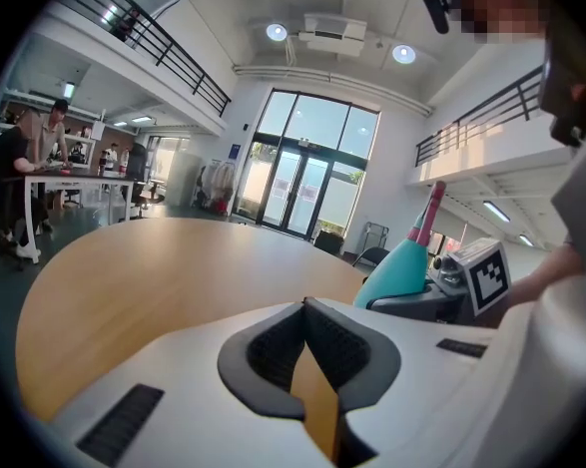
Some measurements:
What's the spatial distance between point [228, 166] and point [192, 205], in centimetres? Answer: Straight line: 166.9 centimetres.
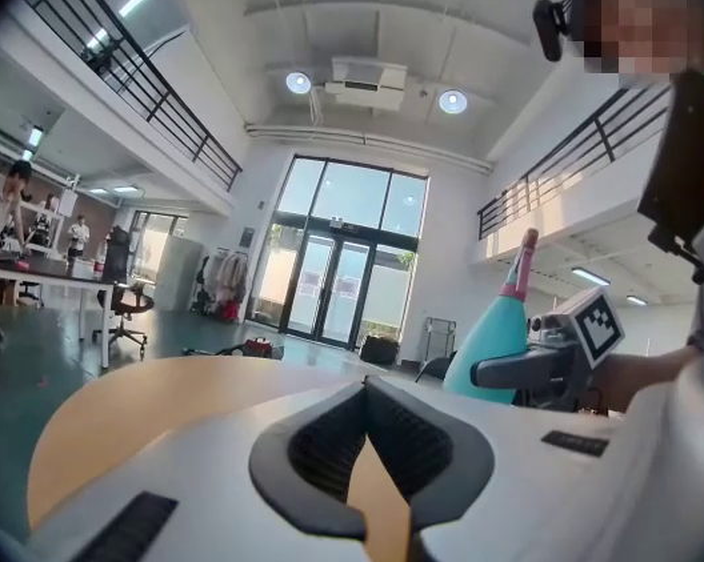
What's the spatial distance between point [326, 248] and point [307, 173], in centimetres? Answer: Straight line: 199.9 centimetres.
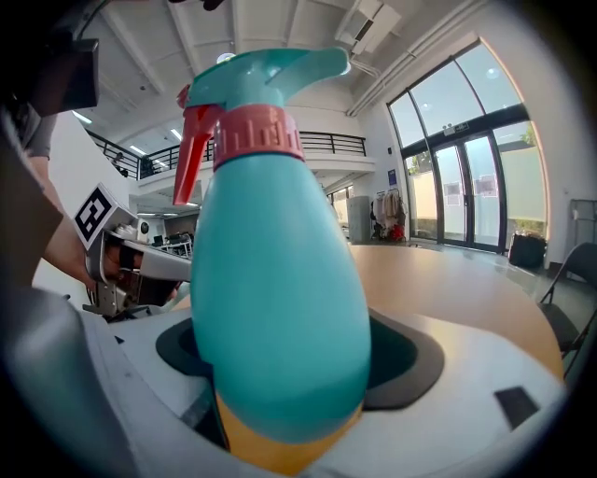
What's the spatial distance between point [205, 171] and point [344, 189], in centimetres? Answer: Straight line: 563.7 centimetres.
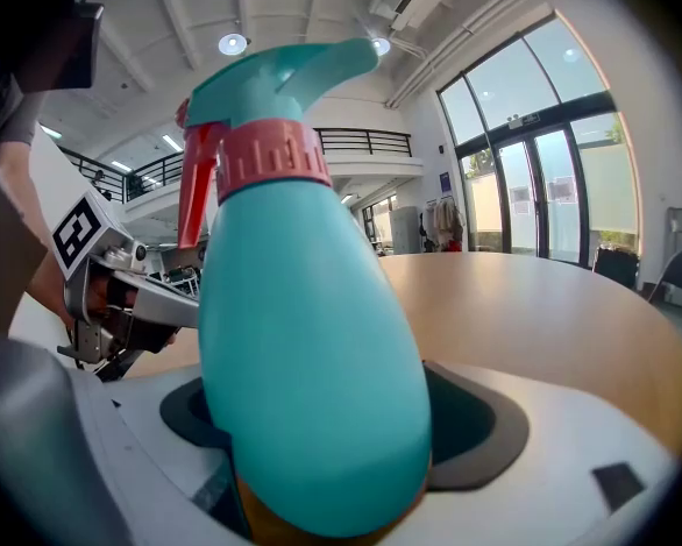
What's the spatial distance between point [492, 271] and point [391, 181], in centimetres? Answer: Straight line: 584.9 centimetres.
